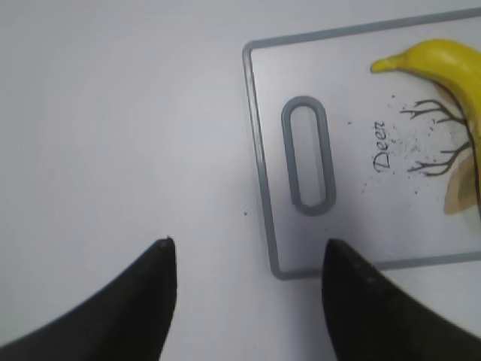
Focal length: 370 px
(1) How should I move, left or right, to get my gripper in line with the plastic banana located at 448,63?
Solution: For the plastic banana located at 448,63, it's right.
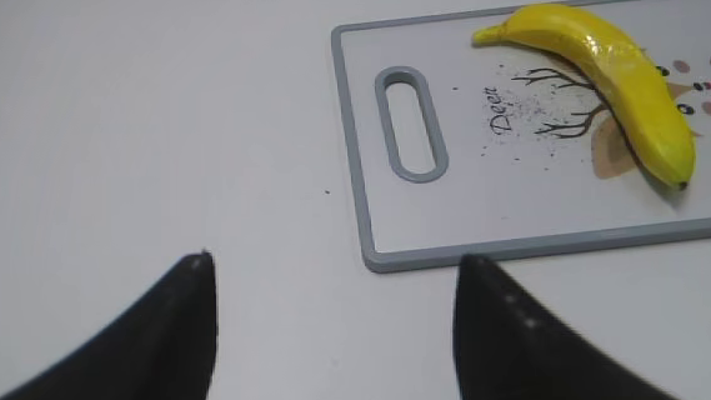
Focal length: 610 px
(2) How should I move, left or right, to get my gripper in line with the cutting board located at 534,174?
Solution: For the cutting board located at 534,174, it's right.
